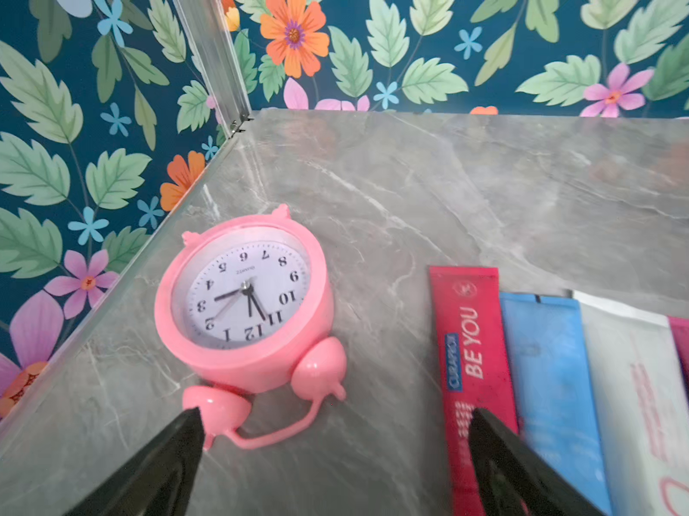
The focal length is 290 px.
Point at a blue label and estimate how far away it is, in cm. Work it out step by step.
Position in the image: (453, 345)
Opposite edges: (451, 333), (455, 391)
Apparent size = sqrt((455 - 451)^2 + (391 - 333)^2) = 58 px
Actual size: about 3.1 cm
Depth = focal length * actual size / apparent size = 290 * 3.1 / 58 = 15.5 cm
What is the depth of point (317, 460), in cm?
15.3
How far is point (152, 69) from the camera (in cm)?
32.9
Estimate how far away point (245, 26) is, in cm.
37.6
